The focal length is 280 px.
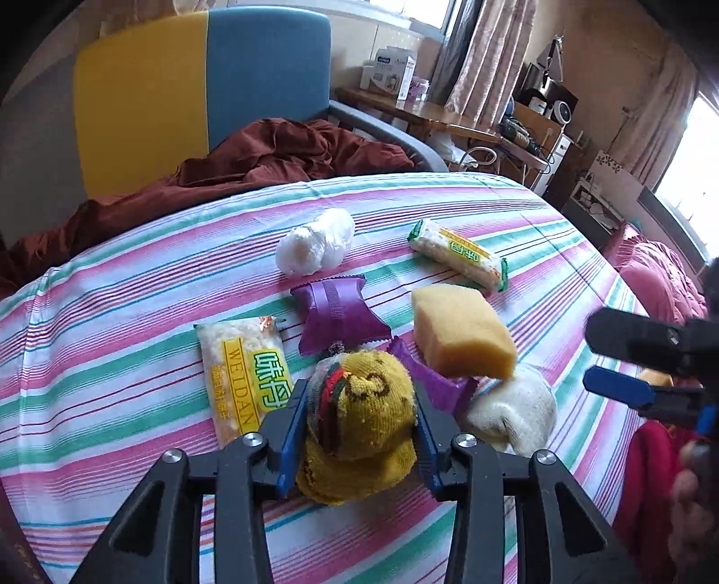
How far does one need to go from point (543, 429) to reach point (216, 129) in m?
0.856

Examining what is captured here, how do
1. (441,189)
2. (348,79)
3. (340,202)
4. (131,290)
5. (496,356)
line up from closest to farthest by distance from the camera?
(496,356) → (131,290) → (340,202) → (441,189) → (348,79)

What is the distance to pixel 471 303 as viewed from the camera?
7.09 inches

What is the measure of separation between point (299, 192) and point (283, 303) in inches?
6.43

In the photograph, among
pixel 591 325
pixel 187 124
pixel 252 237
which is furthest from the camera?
pixel 187 124

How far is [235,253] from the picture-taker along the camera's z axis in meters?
0.217

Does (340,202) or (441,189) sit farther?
(441,189)

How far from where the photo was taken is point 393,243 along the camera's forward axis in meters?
0.264

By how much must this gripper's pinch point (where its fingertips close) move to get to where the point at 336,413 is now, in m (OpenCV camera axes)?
(-0.007, -0.002, -0.044)

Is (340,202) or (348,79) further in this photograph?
(348,79)

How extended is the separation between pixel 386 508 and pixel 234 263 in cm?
20.8

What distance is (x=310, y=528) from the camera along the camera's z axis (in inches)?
4.38

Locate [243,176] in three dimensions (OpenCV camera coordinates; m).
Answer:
(-0.165, -0.200, 0.339)

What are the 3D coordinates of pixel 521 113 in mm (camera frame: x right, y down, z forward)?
(1178, -1449, 1326)

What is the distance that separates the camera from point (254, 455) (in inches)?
2.72

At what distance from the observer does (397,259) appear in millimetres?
252

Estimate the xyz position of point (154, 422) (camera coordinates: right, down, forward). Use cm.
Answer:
(-12.2, 6.5, 12.3)

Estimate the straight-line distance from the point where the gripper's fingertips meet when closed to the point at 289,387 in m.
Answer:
0.036

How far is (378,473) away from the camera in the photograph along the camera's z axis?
96mm

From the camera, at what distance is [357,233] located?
0.263m

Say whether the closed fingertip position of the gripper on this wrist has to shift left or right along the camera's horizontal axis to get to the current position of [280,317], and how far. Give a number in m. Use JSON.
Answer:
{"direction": "left", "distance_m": 0.054}

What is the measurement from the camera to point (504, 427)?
125 millimetres

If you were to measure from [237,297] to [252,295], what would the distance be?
0.012 m

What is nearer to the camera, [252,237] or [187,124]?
[252,237]

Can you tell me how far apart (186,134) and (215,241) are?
0.589 m

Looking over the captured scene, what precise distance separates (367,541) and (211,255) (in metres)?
0.238

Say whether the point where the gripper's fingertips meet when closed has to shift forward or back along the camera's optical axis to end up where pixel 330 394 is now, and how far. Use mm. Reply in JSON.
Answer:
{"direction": "back", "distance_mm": 40}
